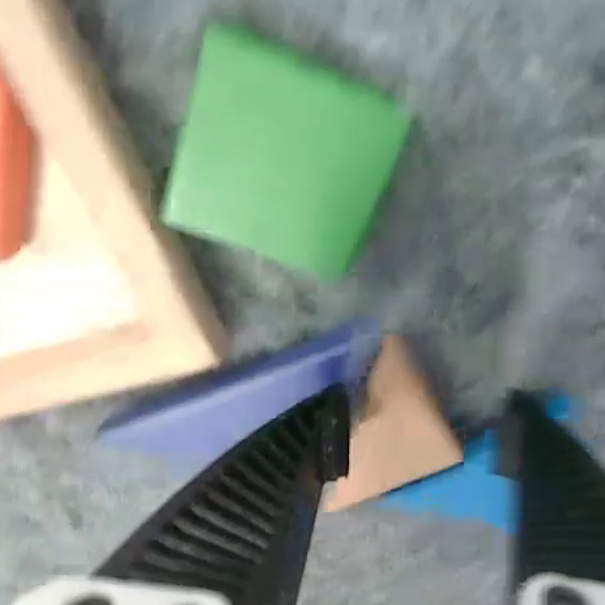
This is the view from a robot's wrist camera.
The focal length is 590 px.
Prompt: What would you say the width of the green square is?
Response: 0.036 m

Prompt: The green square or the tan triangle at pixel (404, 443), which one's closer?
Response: the green square

